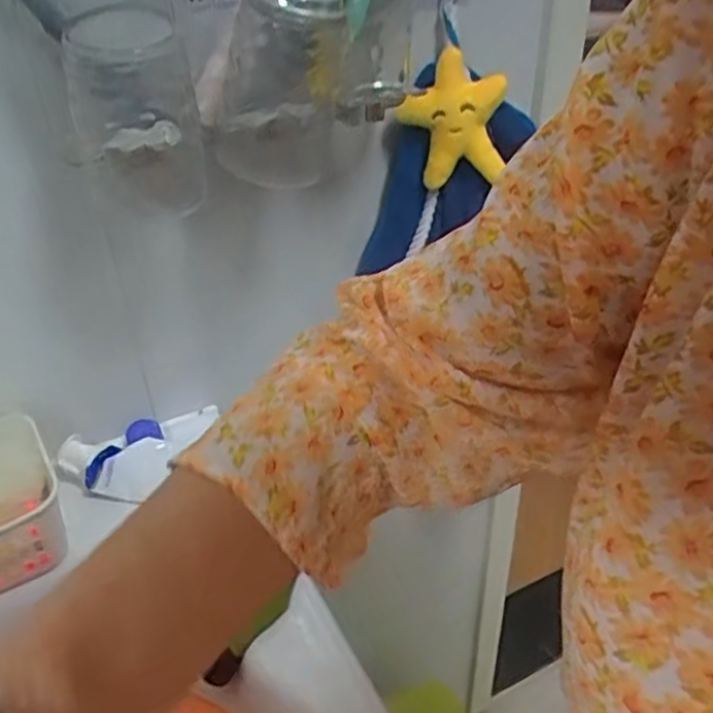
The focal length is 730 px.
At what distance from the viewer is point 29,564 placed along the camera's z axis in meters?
0.511

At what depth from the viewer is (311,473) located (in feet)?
0.888

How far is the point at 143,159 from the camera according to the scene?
416 millimetres

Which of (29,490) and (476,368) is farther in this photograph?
(29,490)

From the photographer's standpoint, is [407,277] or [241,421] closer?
[241,421]

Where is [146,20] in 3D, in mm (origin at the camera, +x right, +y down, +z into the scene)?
(-121, -194, 422)

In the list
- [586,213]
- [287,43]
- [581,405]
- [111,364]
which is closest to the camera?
[586,213]

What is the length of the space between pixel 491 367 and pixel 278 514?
0.323 feet

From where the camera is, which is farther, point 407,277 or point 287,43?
point 287,43

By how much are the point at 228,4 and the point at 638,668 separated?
0.399 meters

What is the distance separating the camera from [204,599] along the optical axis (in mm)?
230

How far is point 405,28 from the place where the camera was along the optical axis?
49.7cm

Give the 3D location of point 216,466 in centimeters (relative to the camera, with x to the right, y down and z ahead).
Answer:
(-4.9, 3.9, 25.6)

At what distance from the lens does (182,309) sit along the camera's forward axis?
0.652 metres

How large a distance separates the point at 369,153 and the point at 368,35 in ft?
0.416

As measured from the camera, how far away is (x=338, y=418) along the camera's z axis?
286 mm

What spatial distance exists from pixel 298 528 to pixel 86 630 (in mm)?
85

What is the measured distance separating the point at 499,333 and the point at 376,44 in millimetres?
298

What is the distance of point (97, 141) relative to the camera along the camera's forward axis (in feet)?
1.274

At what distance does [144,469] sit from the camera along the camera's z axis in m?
0.583

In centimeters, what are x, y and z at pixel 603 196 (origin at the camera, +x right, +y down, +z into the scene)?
(8.1, -5.3, 24.0)

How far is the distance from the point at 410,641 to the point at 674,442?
2.977 feet

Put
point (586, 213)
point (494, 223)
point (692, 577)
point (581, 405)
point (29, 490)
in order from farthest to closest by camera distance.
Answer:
point (29, 490) → point (581, 405) → point (494, 223) → point (586, 213) → point (692, 577)
